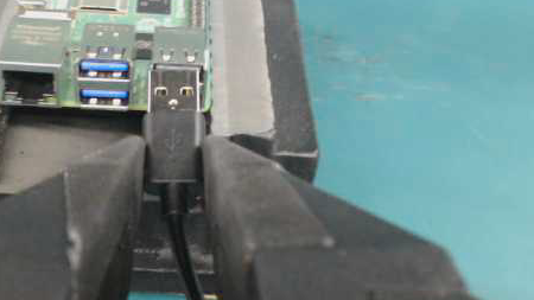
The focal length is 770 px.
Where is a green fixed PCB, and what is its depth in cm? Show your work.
Location: (112, 12)
Edges: (8, 26), (207, 26)
Apparent size = 207 - 8 = 199 px
Actual size ~ 5.6 cm
Distance = focal length * actual size / apparent size = 770 * 5.6 / 199 = 21.7 cm
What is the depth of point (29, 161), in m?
0.218
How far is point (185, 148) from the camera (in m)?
0.166
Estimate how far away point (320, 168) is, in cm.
26.5
